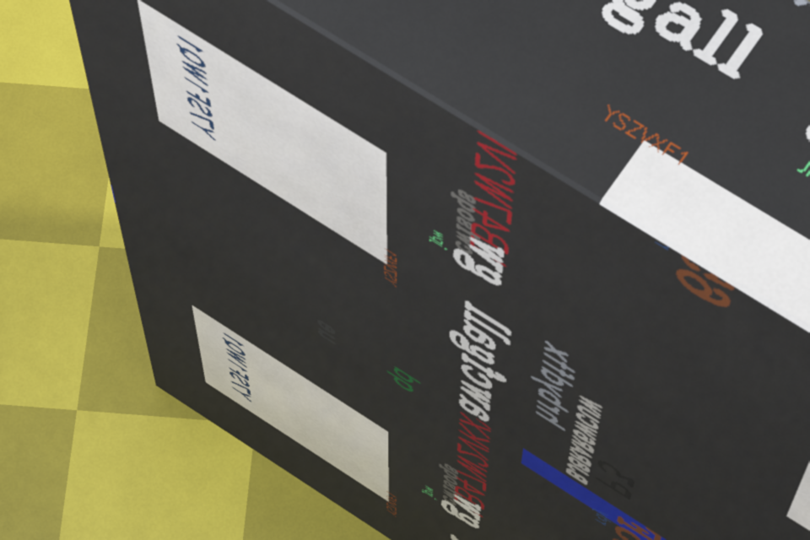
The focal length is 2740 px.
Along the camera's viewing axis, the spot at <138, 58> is 56.4 cm out.
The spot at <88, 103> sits 80.0 cm from the camera.
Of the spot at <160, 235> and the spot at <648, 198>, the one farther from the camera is the spot at <160, 235>.
